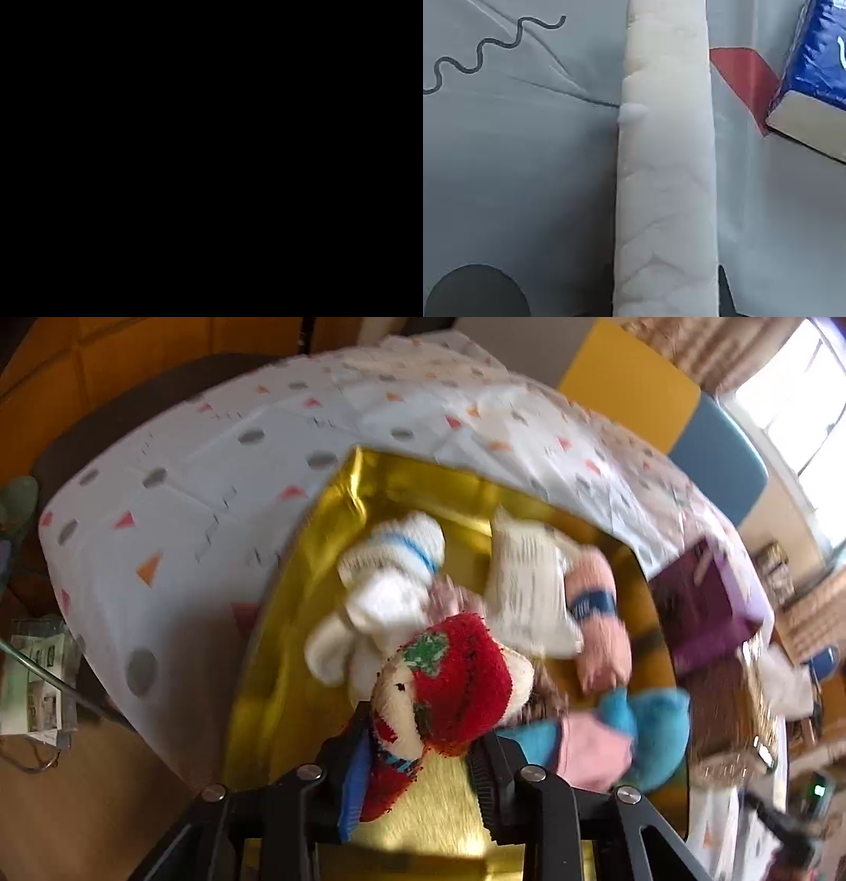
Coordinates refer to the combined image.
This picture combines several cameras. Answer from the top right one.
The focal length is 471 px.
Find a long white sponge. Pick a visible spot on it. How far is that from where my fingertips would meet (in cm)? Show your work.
Where the fingertips would meet: pixel (665, 283), depth ≈ 12.9 cm
Long white sponge: pixel (665, 155), depth ≈ 8.8 cm
Ahead = object depth - fingertip depth = 8.8 - 12.9 = -4.1 cm
Right of the fingertips ≈ 0.0 cm
Down from the fingertips ≈ -3.6 cm
Total distance = sqrt(ahead^2 + right^2 + down^2) = sqrt((-4.1)^2 + 0.0^2 + (-3.6)^2) = 5.5 cm
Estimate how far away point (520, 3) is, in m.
0.171
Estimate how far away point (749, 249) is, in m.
0.135
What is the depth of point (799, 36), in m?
0.152
